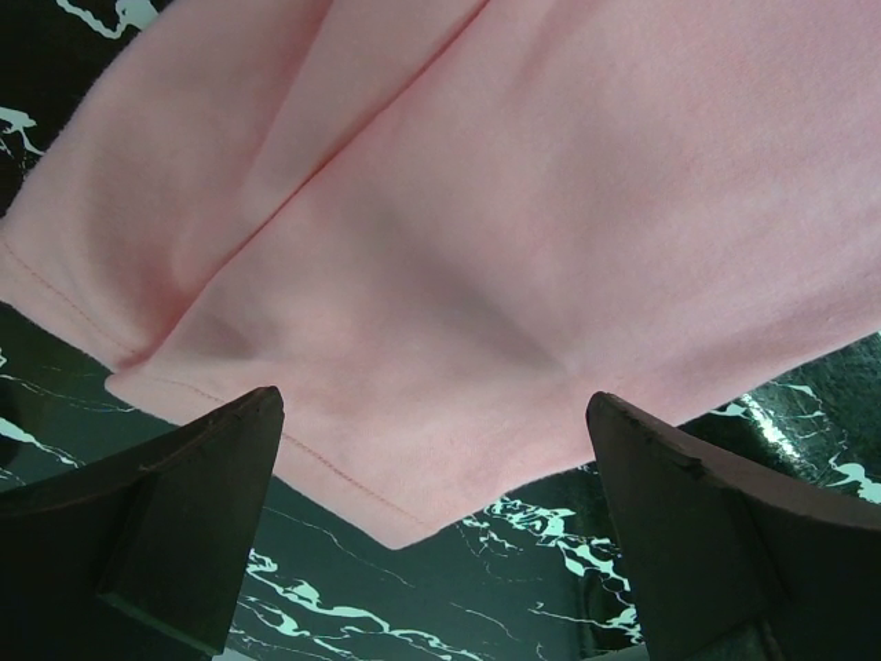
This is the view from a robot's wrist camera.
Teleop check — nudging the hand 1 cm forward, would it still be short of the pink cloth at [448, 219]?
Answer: Yes
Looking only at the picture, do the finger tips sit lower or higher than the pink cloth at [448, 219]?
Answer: Lower
